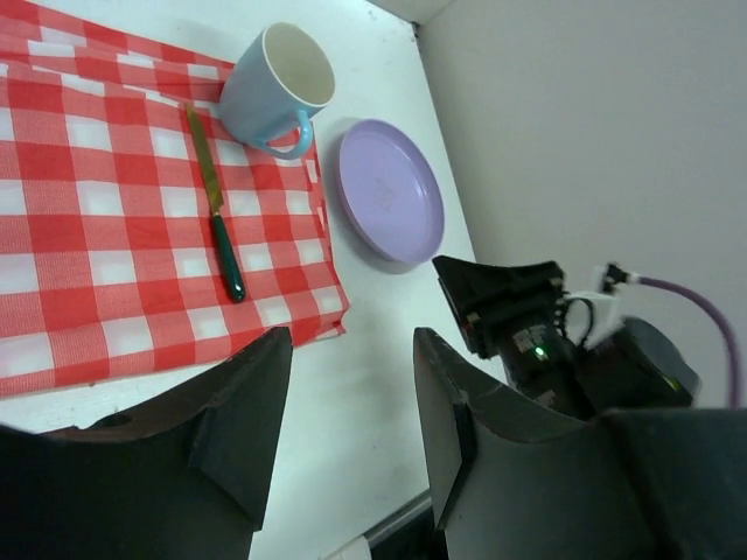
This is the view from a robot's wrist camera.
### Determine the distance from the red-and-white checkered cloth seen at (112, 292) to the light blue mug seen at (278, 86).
I get 213 mm.

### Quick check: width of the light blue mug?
Probably around 90 mm.

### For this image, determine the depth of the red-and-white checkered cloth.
The camera is 341 mm from the red-and-white checkered cloth.

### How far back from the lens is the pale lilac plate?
The pale lilac plate sits about 620 mm away.

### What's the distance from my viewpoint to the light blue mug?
I'd estimate 385 mm.

